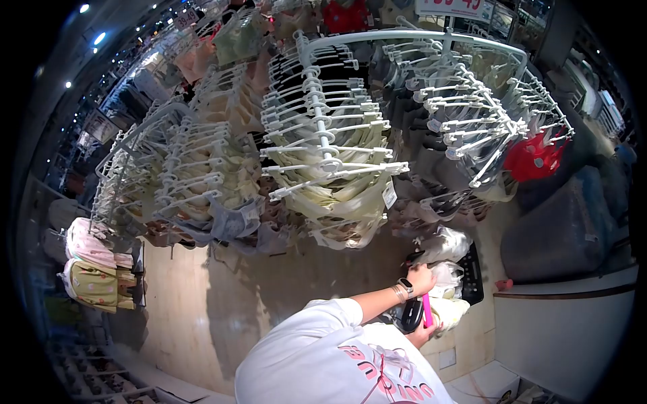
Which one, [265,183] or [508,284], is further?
[508,284]

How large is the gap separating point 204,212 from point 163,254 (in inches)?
77.33

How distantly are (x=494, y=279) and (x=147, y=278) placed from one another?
3.551 metres

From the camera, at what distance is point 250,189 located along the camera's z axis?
0.594m

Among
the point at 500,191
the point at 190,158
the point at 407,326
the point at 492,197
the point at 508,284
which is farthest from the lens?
the point at 508,284

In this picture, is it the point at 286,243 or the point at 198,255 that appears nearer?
the point at 286,243

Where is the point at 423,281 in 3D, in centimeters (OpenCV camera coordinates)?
(27.4, 20.7, 52.3)

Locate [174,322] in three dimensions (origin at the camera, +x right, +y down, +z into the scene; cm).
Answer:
(-159.4, 118.3, 146.7)

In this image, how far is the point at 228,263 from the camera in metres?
1.577

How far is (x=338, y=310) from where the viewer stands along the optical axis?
1.259 ft

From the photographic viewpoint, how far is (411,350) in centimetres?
38.7

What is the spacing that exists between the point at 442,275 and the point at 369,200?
31.76 inches

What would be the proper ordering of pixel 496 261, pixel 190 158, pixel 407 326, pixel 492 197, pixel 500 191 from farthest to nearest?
pixel 496 261 > pixel 492 197 > pixel 500 191 > pixel 190 158 > pixel 407 326

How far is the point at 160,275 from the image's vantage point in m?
1.744

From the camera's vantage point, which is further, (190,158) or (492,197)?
(492,197)

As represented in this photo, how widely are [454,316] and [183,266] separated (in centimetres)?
225.7

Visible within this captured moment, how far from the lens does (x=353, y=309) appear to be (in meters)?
0.426

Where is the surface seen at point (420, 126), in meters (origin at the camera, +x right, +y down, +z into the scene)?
(0.250, -0.223, 0.489)

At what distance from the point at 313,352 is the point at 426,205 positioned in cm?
60.9

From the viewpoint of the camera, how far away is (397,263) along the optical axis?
137.5 cm

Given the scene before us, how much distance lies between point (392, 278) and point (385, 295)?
3.190 feet

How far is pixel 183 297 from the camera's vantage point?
1.540m

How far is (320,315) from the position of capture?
361mm
